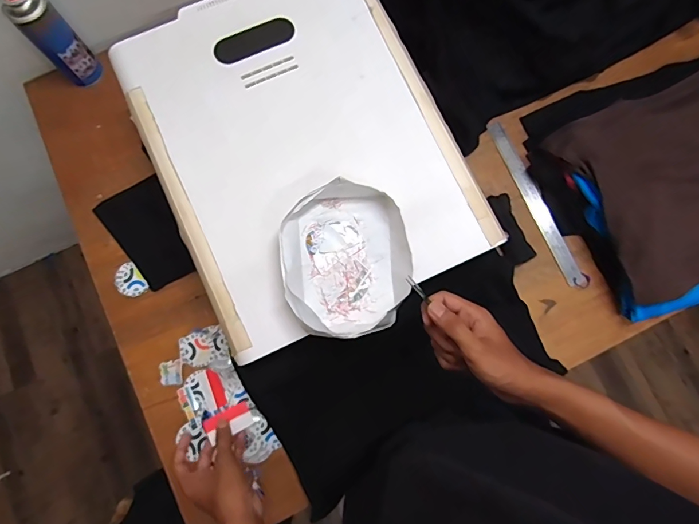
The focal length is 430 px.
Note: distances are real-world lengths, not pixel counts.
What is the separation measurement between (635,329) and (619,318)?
31mm

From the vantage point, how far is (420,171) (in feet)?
1.968

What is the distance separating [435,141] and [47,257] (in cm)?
157.4

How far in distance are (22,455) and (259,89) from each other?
1528 mm

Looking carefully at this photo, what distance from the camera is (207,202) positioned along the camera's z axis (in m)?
0.582

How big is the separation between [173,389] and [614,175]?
2.598 feet

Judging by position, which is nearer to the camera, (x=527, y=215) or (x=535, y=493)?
(x=535, y=493)

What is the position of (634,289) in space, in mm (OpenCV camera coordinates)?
(460, 44, 686)

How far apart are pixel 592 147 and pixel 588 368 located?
103.0cm

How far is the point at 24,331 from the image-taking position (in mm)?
1492

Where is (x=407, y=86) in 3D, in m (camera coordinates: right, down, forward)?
(0.083, -0.253, 0.614)

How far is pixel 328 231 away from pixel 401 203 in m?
0.111

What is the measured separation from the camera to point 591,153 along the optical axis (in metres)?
0.695

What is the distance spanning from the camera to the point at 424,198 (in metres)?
0.594

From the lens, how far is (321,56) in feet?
2.049

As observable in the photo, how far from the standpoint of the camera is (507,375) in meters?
0.422

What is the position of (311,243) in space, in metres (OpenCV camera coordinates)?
(-0.050, -0.025, 0.567)

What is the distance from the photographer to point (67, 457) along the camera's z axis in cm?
138.9

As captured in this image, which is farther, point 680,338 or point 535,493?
point 680,338

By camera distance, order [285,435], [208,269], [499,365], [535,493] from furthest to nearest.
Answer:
[285,435], [208,269], [499,365], [535,493]

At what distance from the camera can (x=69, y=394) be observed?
145.6 centimetres

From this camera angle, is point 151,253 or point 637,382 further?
point 637,382

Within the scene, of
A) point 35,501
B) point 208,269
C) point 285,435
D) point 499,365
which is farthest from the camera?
point 35,501
